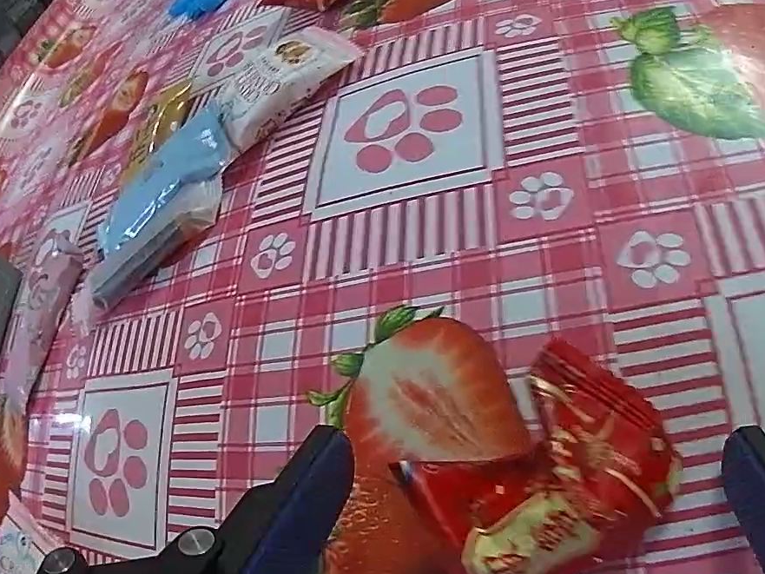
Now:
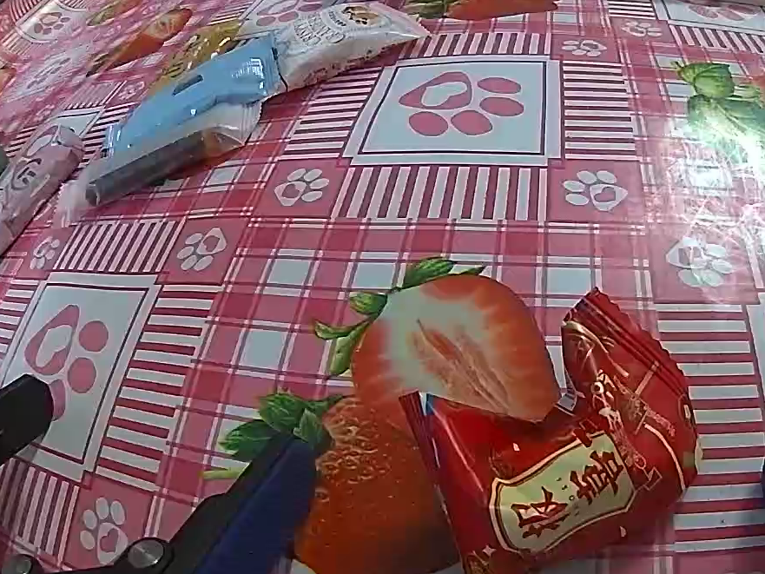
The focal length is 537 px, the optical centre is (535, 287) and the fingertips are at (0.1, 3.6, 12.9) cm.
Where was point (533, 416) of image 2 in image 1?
[506, 453]
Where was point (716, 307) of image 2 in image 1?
[673, 307]
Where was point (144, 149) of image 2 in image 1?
[131, 249]
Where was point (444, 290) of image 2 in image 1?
[411, 339]
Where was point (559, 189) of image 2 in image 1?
[505, 204]
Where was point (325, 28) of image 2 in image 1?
[261, 78]
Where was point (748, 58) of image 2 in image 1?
out of view
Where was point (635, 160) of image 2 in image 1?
[578, 152]
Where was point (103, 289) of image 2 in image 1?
[132, 389]
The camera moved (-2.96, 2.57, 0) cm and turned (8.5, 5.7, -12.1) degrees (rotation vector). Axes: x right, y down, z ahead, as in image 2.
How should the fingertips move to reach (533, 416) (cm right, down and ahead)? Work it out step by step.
Same point in image 1: (506, 453)
Lens distortion: small
Corrected for the turn = (506, 453) rotated by (-8.5, -5.7, 12.1) degrees = (403, 531)
Shift in x = 403 - 533 = -130 px
Pixels from centre = 403 - 535 = -132 px
Depth = (focal length × move right - pixels from centre × move ahead) / shift = (537 × (-2.96) - (-132) × 0) / (-130) = (-1589.52 - 0) / (-130) = -1589.52 / (-130) = 12.2 cm
Right of the camera = (x - centre x) × depth / focal length = (533 - 535) × 12.2 / 537 = 0.0 cm
Down from the camera = (y - centre y) × depth / focal length = (416 - 287) × 12.2 / 537 = 2.9 cm
From the fingertips = (right, down, depth) - fingertips = (0.0, 2.9, 12.2) - (0.1, 3.6, 12.9) = (-0.1, -0.7, -0.7) cm
Between the fingers? yes
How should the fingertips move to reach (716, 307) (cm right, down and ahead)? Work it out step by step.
Same point in image 1: (673, 307)
Lens distortion: small
Corrected for the turn = (673, 307) rotated by (-8.5, -5.7, 12.1) degrees = (604, 409)
Shift in x = 604 - 716 = -112 px
Pixels from centre = 604 - 535 = 69 px
Depth = (focal length × move right - pixels from centre × move ahead) / shift = (537 × (-2.96) - 69 × 0) / (-112) = (-1589.52 - 0) / (-112) = -1589.52 / (-112) = 14.2 cm
Right of the camera ≈ 5.0 cm
Down from the camera ≈ 0.6 cm
From the fingertips = (right, down, depth) - fingertips = (5.0, 0.6, 14.2) - (0.1, 3.6, 12.9) = (4.9, -3.0, 1.3) cm
Between the fingers? no
